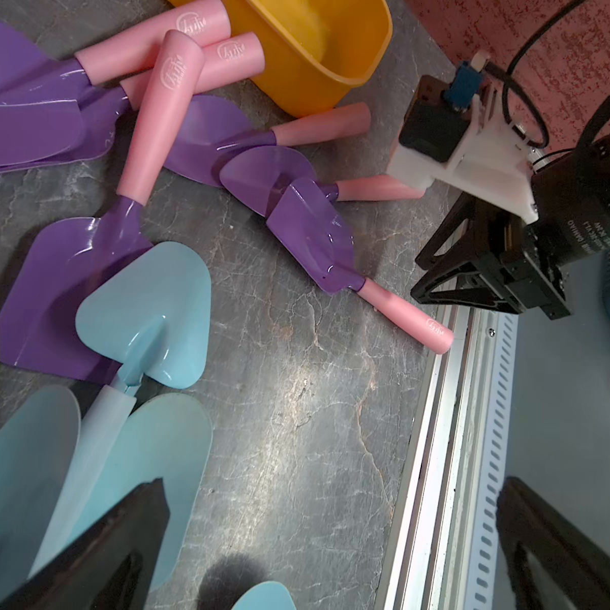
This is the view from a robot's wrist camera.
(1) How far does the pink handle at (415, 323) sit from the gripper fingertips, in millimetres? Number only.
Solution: 240
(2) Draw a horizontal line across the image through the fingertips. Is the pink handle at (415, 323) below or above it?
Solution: above
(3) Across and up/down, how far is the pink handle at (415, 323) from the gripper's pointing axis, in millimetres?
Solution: right by 81, down by 72
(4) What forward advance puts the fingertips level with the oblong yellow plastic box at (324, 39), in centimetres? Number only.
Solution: 39.7
